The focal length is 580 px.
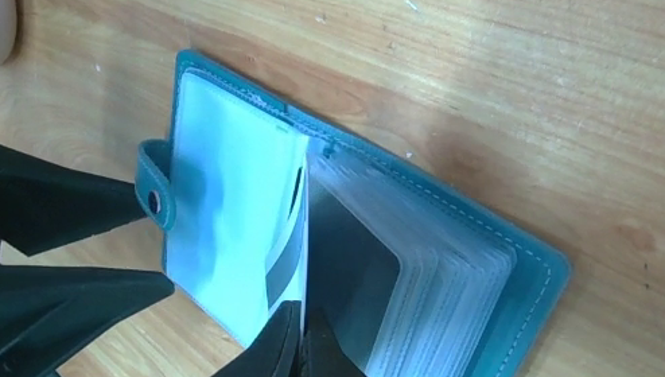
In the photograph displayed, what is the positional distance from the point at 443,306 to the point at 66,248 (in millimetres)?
273

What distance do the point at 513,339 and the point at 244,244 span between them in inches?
4.11

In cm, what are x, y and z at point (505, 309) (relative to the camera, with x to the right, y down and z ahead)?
(4.5, 3.2, 15.0)

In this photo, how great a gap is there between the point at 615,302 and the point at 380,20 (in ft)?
0.318

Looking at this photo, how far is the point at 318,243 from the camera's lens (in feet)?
0.496

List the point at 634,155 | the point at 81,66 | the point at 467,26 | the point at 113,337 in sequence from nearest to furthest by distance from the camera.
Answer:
the point at 634,155
the point at 467,26
the point at 81,66
the point at 113,337

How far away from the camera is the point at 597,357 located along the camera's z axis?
14.4 centimetres

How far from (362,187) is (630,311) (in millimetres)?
75

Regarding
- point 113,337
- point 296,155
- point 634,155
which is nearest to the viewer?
point 634,155

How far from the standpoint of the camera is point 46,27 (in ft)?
0.975

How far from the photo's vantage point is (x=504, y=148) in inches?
5.92

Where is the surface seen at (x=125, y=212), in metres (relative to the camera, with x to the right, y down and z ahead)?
(-0.090, 0.010, 0.252)

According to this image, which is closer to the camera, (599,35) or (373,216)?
(599,35)

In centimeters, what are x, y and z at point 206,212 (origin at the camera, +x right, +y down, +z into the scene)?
(-4.9, 0.9, 22.4)

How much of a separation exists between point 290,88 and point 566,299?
10.8 centimetres

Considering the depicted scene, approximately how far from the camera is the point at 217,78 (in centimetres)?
21.1

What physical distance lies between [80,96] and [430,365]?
0.736 ft

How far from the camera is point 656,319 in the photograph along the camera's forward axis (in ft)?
0.437

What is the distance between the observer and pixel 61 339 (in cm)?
22.8

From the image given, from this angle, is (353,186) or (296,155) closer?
(353,186)

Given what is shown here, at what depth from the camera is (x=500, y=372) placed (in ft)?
0.508

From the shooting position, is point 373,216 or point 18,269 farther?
point 18,269

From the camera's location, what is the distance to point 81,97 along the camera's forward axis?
290mm
